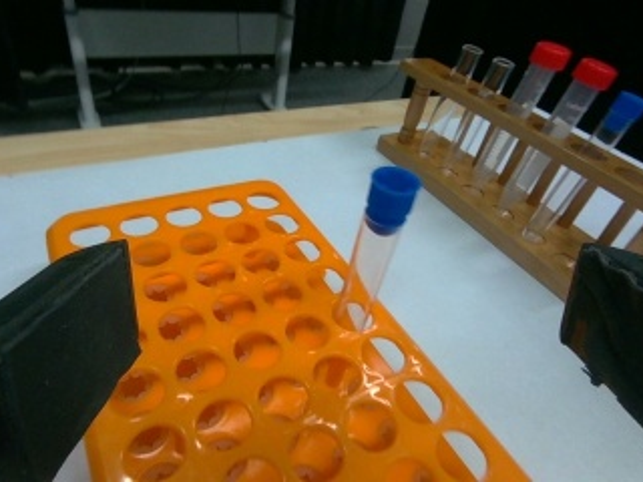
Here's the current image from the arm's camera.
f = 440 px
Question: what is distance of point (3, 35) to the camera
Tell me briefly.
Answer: Roughly 123.1 cm.

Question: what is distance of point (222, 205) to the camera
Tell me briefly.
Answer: Roughly 26.6 cm.

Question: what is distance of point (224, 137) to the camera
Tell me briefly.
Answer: Roughly 43.3 cm.

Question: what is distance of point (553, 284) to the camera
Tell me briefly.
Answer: Roughly 29.9 cm.

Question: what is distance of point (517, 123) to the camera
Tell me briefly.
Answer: Roughly 29.8 cm.

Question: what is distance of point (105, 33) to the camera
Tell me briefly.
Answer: Roughly 143.2 cm.

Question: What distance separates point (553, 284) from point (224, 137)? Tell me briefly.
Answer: About 31.6 cm, straight-line.

